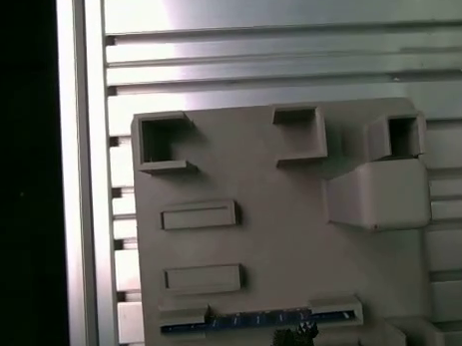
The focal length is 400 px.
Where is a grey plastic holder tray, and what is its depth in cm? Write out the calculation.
Location: (263, 201)
Edge pixels: (139, 254), (421, 237)
Size in the image = √((421 − 139)² + (254 − 237)²) = 283 px
True size ≈ 21.4 cm
Depth = focal length × true size / size in the image = 400 × 21.4 / 283 = 30.2 cm
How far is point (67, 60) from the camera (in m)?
0.304
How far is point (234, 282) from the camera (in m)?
0.284
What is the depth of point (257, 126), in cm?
29.8
